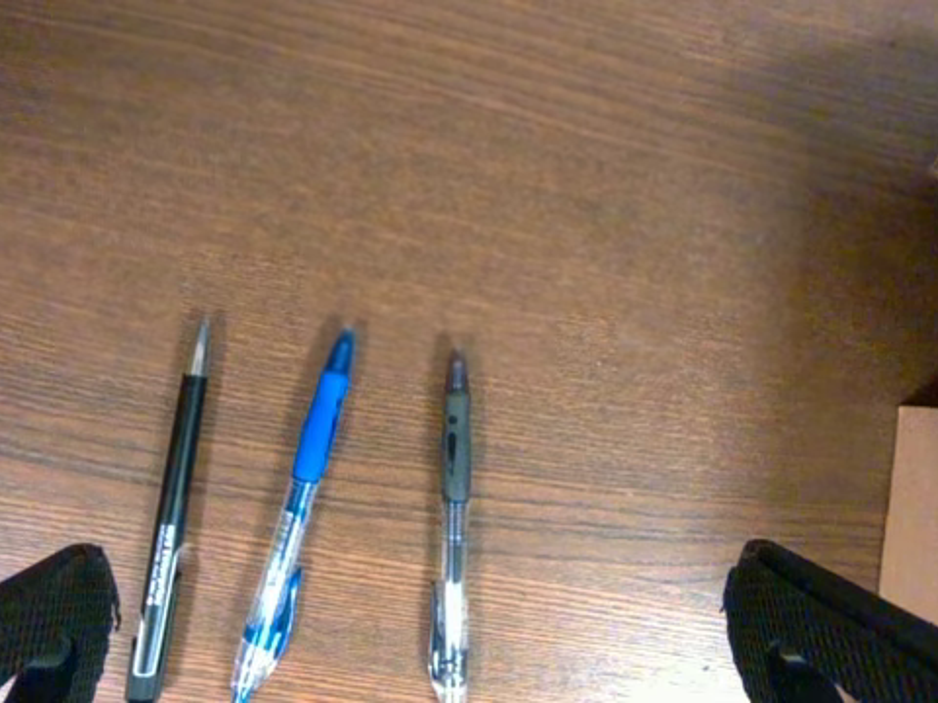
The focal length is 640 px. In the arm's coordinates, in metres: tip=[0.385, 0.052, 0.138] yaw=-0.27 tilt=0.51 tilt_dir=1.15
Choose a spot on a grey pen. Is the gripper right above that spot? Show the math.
Grey pen: at (450, 602)
Where the gripper would land: (396, 461)
Error right in the image ≈ 0.020 m
Error up in the image ≈ -0.051 m
Image right, in the arm's axes = (cos(yaw), sin(yaw)) = (cos(-0.27), sin(-0.27)) = (0.964, -0.267)
Image up, in the arm's axes = (-sin(yaw), cos(yaw)) = (0.267, 0.964)
Move = error right · image right + error up · image up = 0.020 · (0.964, -0.267) + (-0.051) · (0.267, 0.964) = (0.006, -0.055) m
New position = tip + move = (0.385, 0.052) + (0.006, -0.055) = (0.391, -0.003) m
Distance to move = √(0.006² + (-0.055)²) = 0.055 m
Lined up (within 0.02 m)? 0.055 ≥ 0.02, so no
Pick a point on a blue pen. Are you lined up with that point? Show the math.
Blue pen: at (270, 616)
Where the gripper would land: (396, 461)
Error right in the image ≈ -0.044 m
Error up in the image ≈ -0.055 m
Image right, in the arm's axes = (cos(yaw), sin(yaw)) = (cos(-0.27), sin(-0.27)) = (0.964, -0.267)
Image up, in the arm's axes = (-sin(yaw), cos(yaw)) = (0.267, 0.964)
Move = error right · image right + error up · image up = -0.044 · (0.964, -0.267) + (-0.055) · (0.267, 0.964) = (-0.057, -0.041) m
New position = tip + move = (0.385, 0.052) + (-0.057, -0.041) = (0.328, 0.011) m
Distance to move = √((-0.057)² + (-0.041)²) = 0.070 m
Lined up (within 0.02 m)? 0.070 ≥ 0.02, so no
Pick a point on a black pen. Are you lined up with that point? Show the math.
Black pen: at (145, 676)
Where the gripper would land: (396, 461)
Error right in the image ≈ -0.086 m
Error up in the image ≈ -0.074 m
Image right, in the arm's axes = (cos(yaw), sin(yaw)) = (cos(-0.27), sin(-0.27)) = (0.964, -0.267)
Image up, in the arm's axes = (-sin(yaw), cos(yaw)) = (0.267, 0.964)
Move = error right · image right + error up · image up = -0.086 · (0.964, -0.267) + (-0.074) · (0.267, 0.964) = (-0.103, -0.048) m
New position = tip + move = (0.385, 0.052) + (-0.103, -0.048) = (0.282, 0.004) m
Distance to move = √((-0.103)² + (-0.048)²) = 0.114 m
Lined up (within 0.02 m)? 0.114 ≥ 0.02, so no
